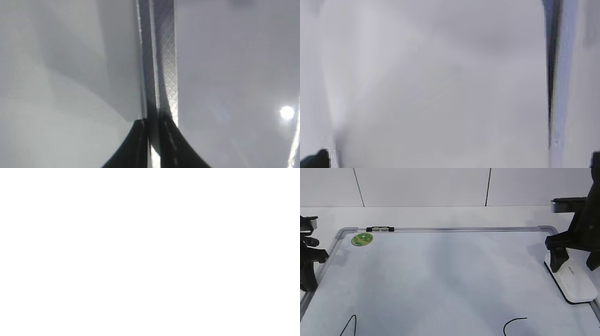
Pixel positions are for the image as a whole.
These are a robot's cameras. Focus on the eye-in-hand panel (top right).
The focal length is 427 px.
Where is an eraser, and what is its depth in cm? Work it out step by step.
Position in the image: (436, 117)
Edges: (338, 146), (548, 138)
Apparent size = sqrt((548 - 338)**2 + (146 - 138)**2) = 210 px
Real size ~ 6.2 cm
Depth = focal length * real size / apparent size = 427 * 6.2 / 210 = 12.6 cm
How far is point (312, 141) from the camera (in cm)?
15.2
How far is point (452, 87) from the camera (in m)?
0.12
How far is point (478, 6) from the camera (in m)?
0.11
